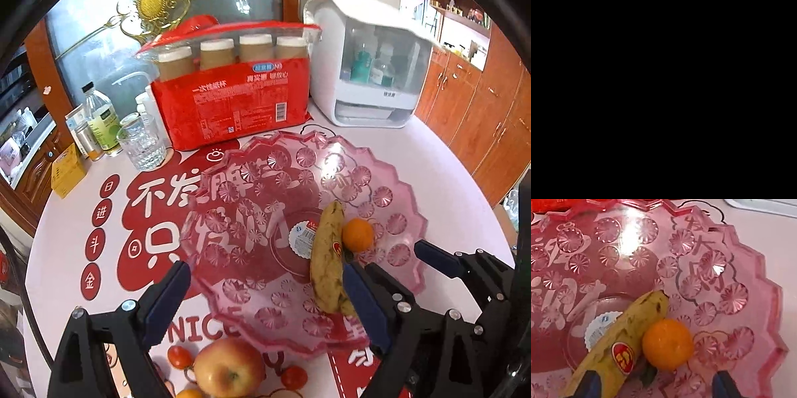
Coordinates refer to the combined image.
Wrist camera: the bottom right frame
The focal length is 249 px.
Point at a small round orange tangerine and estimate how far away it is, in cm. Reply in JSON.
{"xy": [668, 345], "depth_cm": 18.3}
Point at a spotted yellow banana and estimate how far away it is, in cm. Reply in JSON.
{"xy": [617, 353], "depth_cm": 18.3}
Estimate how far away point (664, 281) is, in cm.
25.8
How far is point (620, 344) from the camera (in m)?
0.188
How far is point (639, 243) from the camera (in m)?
0.265
